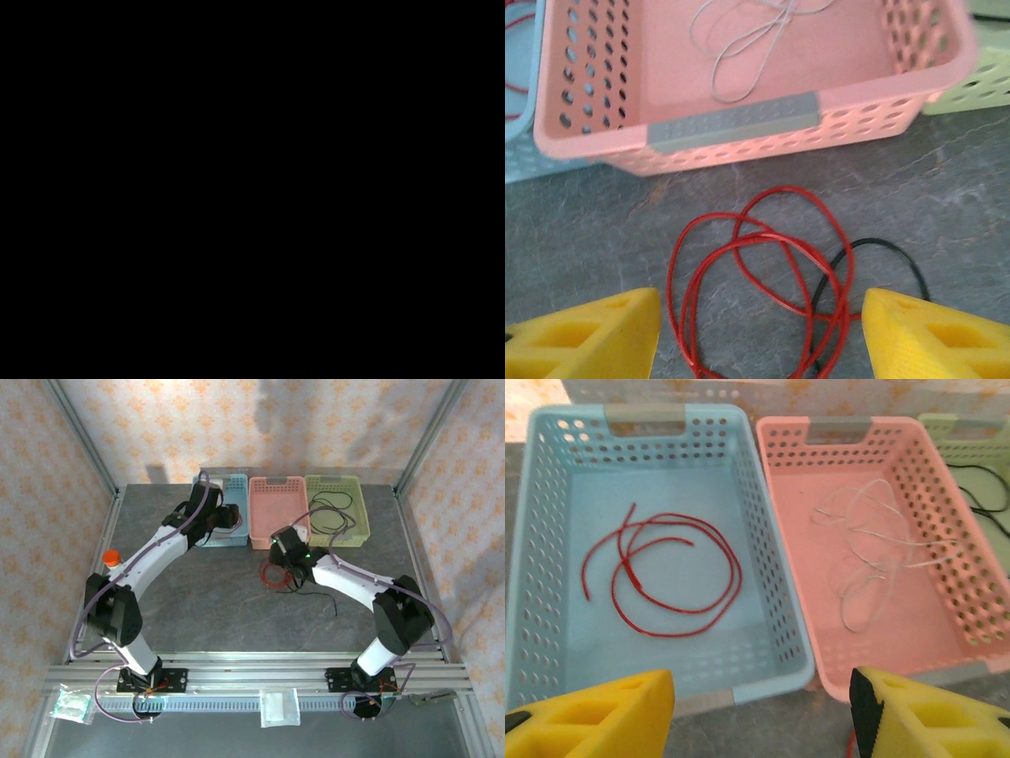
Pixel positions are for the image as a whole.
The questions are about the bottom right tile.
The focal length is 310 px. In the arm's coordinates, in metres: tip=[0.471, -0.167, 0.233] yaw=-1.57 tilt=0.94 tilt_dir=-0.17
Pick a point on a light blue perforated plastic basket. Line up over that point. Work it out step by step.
Light blue perforated plastic basket: pixel (702, 639)
Where the gripper would land: (719, 708)
Gap right in the picture ≈ -0.012 m
Gap up in the picture ≈ 0.065 m
Picture right, in the arm's axes = (cos(yaw), sin(yaw)) = (cos(-1.57), sin(-1.57)) = (0.001, -1.000)
Picture up, in the arm's axes = (-sin(yaw), cos(yaw)) = (1.000, 0.001)
Move = gap right × picture right + gap up × picture up = -0.012 × (0.001, -1.000) + 0.065 × (1.000, 0.001) = (0.065, 0.012) m
Target = tip + move = (0.471, -0.167) + (0.065, 0.012) = (0.536, -0.155) m
Length of the move = √(0.065² + 0.012²) = 0.066 m
Lined up already (within 0.02 m)? 0.066 ≥ 0.02, so no
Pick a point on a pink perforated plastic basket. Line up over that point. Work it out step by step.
Pink perforated plastic basket: pixel (915, 631)
Where the gripper would land: (719, 708)
Gap right in the picture ≈ 0.222 m
Gap up in the picture ≈ 0.081 m
Picture right, in the arm's axes = (cos(yaw), sin(yaw)) = (cos(-1.57), sin(-1.57)) = (0.001, -1.000)
Picture up, in the arm's axes = (-sin(yaw), cos(yaw)) = (1.000, 0.001)
Move = gap right × picture right + gap up × picture up = 0.222 × (0.001, -1.000) + 0.081 × (1.000, 0.001) = (0.081, -0.222) m
Target = tip + move = (0.471, -0.167) + (0.081, -0.222) = (0.552, -0.389) m
Length of the move = √(0.081² + (-0.222)²) = 0.236 m
Lined up already (within 0.02 m)? 0.236 ≥ 0.02, so no
